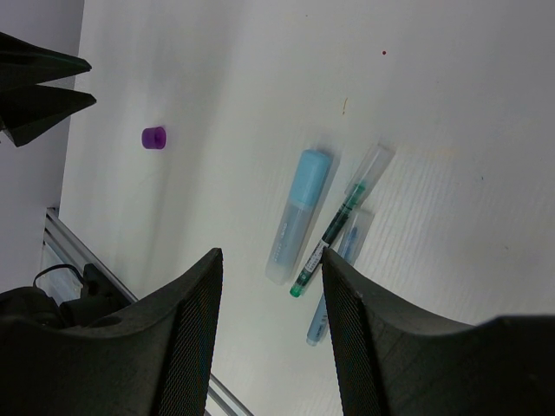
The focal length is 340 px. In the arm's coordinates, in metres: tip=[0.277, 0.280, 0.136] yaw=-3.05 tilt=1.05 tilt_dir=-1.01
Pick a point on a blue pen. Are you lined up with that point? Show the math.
Blue pen: at (361, 220)
Where the gripper would land if lowered straight down: (380, 239)
Offset right in the image ~ -0.014 m
Offset up in the image ~ 0.013 m
Image right, in the arm's axes = (cos(yaw), sin(yaw)) = (cos(-3.05), sin(-3.05)) = (-0.996, -0.091)
Image up, in the arm's axes = (-sin(yaw), cos(yaw)) = (0.091, -0.996)
Move = offset right * image right + offset up * image up = -0.014 * (-0.996, -0.091) + 0.013 * (0.091, -0.996) = (0.015, -0.012) m
New position = tip + move = (0.277, 0.280) + (0.015, -0.012) = (0.292, 0.268) m
Distance to move = sqrt(0.015**2 + (-0.012)**2) = 0.019 m
Lined up (within 0.02 m)? 0.019 < 0.02, so yes
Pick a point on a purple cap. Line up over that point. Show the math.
Purple cap: at (154, 134)
Where the gripper would land if lowered straight down: (380, 239)
Offset right in the image ~ -0.270 m
Offset up in the image ~ 0.116 m
Image right, in the arm's axes = (cos(yaw), sin(yaw)) = (cos(-3.05), sin(-3.05)) = (-0.996, -0.091)
Image up, in the arm's axes = (-sin(yaw), cos(yaw)) = (0.091, -0.996)
Move = offset right * image right + offset up * image up = -0.270 * (-0.996, -0.091) + 0.116 * (0.091, -0.996) = (0.279, -0.091) m
New position = tip + move = (0.277, 0.280) + (0.279, -0.091) = (0.556, 0.189) m
Distance to move = sqrt(0.279**2 + (-0.091)**2) = 0.293 m
Already lined up (within 0.02 m)? 0.293 >= 0.02, so no
